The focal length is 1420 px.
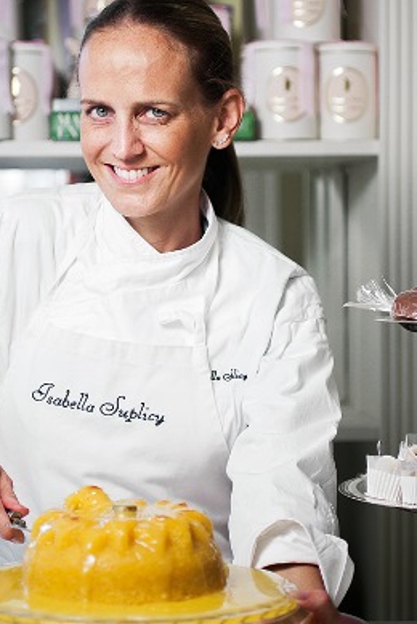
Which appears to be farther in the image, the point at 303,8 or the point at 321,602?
the point at 303,8

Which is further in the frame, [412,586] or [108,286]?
[412,586]

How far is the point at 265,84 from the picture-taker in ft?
7.87

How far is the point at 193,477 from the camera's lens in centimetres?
163

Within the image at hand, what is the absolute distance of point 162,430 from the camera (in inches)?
63.8

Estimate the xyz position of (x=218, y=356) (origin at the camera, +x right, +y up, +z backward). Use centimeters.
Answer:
(1, -5, -164)

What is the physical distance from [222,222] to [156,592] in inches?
31.4

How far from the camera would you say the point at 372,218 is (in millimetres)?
2495

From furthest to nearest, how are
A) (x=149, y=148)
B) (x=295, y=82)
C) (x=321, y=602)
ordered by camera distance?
(x=295, y=82) → (x=149, y=148) → (x=321, y=602)

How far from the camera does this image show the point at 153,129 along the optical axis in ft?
5.22

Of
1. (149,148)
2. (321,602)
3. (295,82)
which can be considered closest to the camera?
(321,602)

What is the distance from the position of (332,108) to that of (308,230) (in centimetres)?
40

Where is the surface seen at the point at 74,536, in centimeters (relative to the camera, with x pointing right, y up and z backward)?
(-10, -17, -107)

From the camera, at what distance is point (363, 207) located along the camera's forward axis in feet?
8.47

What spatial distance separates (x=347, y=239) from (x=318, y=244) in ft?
0.24

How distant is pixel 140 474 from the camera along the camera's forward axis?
1.62 m

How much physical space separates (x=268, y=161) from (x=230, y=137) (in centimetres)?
83

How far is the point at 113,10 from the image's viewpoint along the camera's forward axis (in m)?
1.62

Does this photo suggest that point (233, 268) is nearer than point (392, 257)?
Yes

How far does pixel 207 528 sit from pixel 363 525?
1603 mm

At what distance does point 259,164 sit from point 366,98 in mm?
269

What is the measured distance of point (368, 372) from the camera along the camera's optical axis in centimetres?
259

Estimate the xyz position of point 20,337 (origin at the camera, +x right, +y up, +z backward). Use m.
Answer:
(-0.22, -0.03, -1.69)
